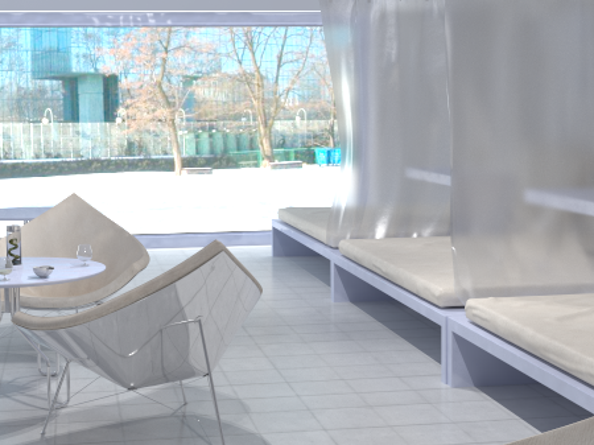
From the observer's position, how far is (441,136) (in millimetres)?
7297

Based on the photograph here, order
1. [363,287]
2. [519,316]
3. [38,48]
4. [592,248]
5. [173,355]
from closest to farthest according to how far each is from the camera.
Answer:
[173,355]
[519,316]
[592,248]
[363,287]
[38,48]

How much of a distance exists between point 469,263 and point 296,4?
208 inches

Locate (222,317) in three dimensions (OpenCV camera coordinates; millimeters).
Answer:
(-270, 342, 4224)

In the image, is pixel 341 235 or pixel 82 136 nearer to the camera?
pixel 341 235

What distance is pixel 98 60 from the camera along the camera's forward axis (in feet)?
37.2

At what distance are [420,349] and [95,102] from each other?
20.8ft

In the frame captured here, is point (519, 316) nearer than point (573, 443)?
No

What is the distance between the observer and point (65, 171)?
11.4m

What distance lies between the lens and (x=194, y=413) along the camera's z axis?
4.64 m

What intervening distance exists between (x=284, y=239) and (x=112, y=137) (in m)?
2.84

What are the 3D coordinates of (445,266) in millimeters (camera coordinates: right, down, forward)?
(738, 216, 5872)

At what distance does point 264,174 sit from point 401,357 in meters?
6.25

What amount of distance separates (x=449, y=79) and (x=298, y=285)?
124 inches

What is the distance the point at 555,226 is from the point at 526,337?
985 mm

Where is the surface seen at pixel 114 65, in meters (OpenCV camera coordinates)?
(-1.79, -1.54, 11.37)

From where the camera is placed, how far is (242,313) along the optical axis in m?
4.33

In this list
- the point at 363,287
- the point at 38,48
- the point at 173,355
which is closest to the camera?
the point at 173,355

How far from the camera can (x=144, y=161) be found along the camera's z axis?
454 inches

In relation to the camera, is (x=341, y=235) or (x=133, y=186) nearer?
(x=341, y=235)

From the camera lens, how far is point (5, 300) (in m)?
4.91

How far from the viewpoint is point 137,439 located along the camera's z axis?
4.30m

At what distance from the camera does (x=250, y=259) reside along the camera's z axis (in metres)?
9.22
